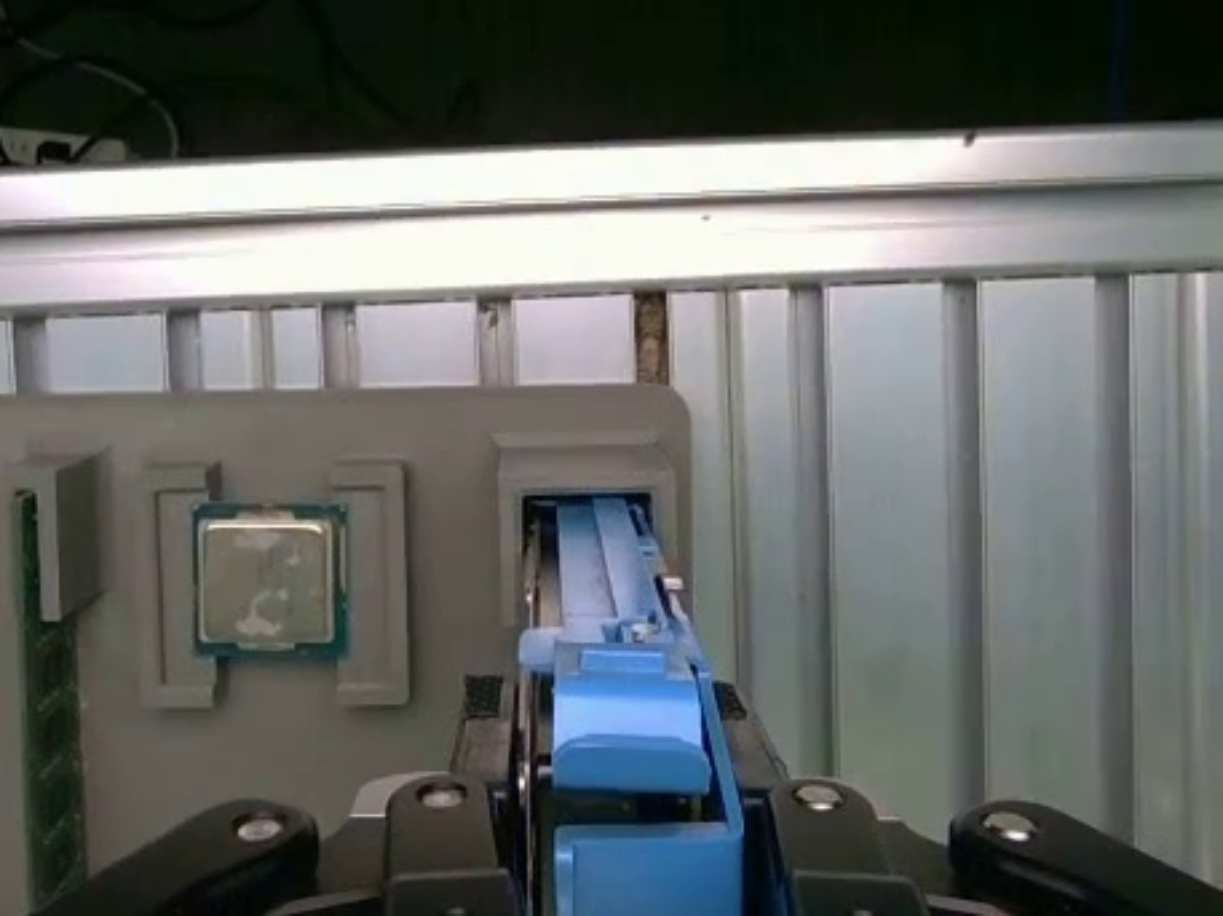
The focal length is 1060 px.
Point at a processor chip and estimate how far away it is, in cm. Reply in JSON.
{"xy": [268, 582], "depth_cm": 25.1}
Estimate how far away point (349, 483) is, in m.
0.25
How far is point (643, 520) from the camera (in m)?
0.21
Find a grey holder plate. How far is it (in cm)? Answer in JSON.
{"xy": [421, 435], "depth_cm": 26.2}
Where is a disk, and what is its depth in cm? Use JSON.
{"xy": [608, 582], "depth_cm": 17.4}
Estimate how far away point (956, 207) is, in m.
0.27
